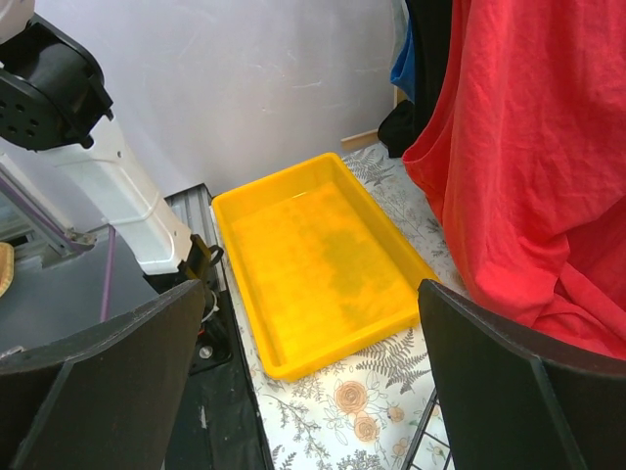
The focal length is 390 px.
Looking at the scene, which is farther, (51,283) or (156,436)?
(51,283)

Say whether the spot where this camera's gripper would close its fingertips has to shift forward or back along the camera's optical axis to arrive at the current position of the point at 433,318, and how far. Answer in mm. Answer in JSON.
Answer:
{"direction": "back", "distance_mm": 19}

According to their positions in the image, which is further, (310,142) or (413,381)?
(310,142)

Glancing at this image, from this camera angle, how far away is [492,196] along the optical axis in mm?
374

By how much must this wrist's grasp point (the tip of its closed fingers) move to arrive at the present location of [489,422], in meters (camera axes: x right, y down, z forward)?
(0.042, 0.024, -0.060)

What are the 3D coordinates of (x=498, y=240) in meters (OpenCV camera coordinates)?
(0.201, 0.001, 0.416)

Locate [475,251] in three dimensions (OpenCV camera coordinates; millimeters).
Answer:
(166, 12, 391)

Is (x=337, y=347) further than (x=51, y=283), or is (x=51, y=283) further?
(x=51, y=283)

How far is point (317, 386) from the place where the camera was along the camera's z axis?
0.49m

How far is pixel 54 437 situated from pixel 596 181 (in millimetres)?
459

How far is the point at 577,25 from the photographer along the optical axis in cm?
30.3

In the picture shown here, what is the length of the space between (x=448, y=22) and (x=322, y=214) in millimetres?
402

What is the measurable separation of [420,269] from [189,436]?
36.8 centimetres

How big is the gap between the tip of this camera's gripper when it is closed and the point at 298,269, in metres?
0.48

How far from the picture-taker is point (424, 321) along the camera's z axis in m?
0.14

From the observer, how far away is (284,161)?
0.85m

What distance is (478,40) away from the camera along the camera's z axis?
0.30 meters

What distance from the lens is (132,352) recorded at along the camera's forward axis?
91mm

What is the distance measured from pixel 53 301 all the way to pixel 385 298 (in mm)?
592

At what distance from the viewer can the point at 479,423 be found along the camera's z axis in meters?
0.09

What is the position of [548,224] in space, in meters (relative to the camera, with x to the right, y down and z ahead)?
(0.257, -0.016, 0.416)

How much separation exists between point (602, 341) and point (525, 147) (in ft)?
0.73

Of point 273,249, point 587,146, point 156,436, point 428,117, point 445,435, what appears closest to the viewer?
point 156,436

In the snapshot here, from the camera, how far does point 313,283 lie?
1.982ft

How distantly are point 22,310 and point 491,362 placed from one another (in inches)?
32.76

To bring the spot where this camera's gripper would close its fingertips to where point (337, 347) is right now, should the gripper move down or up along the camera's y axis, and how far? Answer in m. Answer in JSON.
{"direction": "down", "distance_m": 0.110}

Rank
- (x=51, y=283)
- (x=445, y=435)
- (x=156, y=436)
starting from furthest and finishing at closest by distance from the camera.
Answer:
(x=51, y=283)
(x=445, y=435)
(x=156, y=436)
